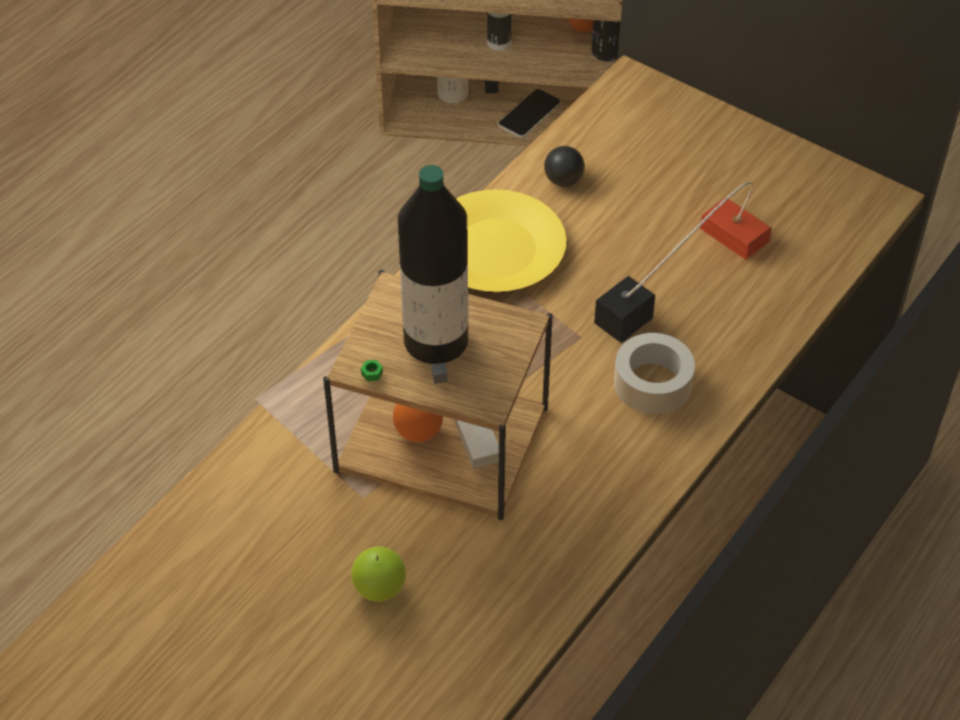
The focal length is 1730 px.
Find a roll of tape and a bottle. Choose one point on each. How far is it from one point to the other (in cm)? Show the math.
Roll of tape: pixel (659, 355), depth ~ 256.5 cm
Bottle: pixel (434, 270), depth ~ 217.0 cm
Offset in the image plane ~ 34.1 cm
Depth offset = 256.5 - 217.0 = 39.5 cm
Straight-line distance = sqrt(offset in the image plane**2 + depth offset**2) = sqrt(34.1**2 + 39.5**2) = 52.2 cm
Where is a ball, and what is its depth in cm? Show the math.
Position in the image: (564, 166)
Edges: (544, 166), (584, 166)
Size in the image = 584 - 544 = 40 px
Physical size ~ 6.4 cm
Distance from the camera = focal length * physical size / size in the image = 1730 * 6.4 / 40 = 276.8 cm
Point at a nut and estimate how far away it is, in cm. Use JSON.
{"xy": [369, 366], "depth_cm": 230.0}
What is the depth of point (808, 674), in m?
2.964
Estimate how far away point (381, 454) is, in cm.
245.8
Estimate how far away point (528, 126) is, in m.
3.819
